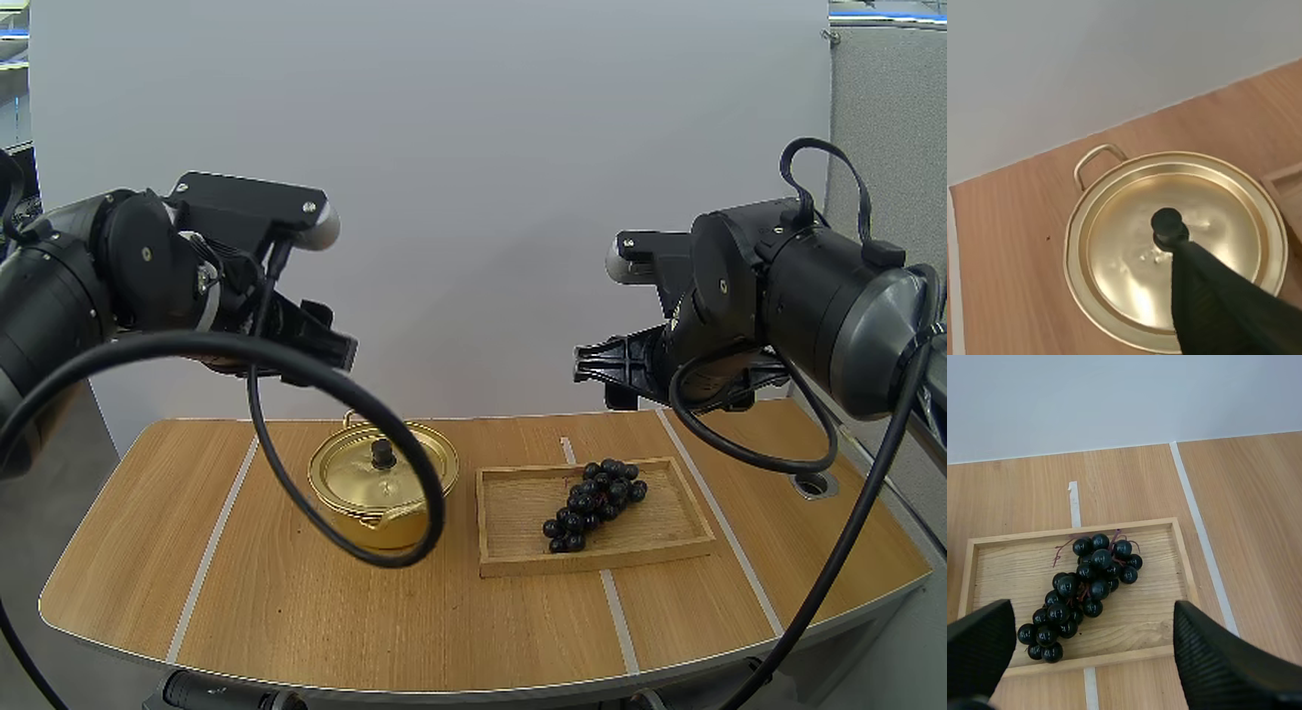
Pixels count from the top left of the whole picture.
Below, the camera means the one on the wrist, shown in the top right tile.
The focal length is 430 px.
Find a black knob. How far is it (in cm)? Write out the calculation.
Pixel: (1169, 222)
Edges: (1153, 237), (1184, 222)
Size in pixels = √((1184 − 1153)² + (237 − 222)²) = 34 px
True size ≈ 2.5 cm
Depth = focal length × true size ÷ size in pixels = 430 × 2.5 ÷ 34 = 31.6 cm
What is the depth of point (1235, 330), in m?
0.07
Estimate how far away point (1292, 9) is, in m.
0.46
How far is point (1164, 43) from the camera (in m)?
0.45
